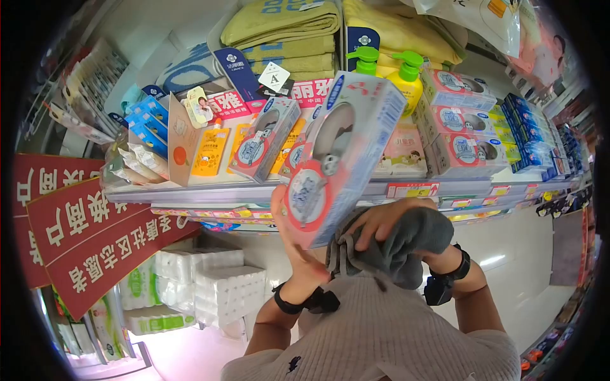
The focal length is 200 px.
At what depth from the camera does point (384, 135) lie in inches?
5.74

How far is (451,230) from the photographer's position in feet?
0.401

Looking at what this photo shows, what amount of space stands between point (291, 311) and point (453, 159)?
33.9cm

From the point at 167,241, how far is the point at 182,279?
281mm

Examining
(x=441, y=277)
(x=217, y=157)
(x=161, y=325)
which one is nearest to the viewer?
(x=441, y=277)

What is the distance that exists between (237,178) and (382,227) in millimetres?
286

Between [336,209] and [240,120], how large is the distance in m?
0.334

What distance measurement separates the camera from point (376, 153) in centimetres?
15.2

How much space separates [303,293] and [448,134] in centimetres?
32.9

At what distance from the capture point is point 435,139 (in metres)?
0.261

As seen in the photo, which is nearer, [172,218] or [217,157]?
[217,157]

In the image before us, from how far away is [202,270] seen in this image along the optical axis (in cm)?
93.3

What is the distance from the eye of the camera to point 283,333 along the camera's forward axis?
0.286 metres

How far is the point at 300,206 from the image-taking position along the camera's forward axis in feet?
0.579

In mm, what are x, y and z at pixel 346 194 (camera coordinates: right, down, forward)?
(27, 3, 158)

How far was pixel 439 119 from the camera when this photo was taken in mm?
252

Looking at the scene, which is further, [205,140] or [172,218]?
[172,218]

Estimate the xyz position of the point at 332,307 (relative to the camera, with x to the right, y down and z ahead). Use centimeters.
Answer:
(3.1, 18.5, 27.1)

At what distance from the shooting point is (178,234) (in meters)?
1.004

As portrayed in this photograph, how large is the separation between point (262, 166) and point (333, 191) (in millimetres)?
179

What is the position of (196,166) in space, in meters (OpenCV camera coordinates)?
(-0.246, -0.052, 0.359)

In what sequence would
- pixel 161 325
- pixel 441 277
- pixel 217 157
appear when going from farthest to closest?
pixel 161 325 → pixel 217 157 → pixel 441 277

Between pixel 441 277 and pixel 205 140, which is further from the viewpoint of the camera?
pixel 205 140
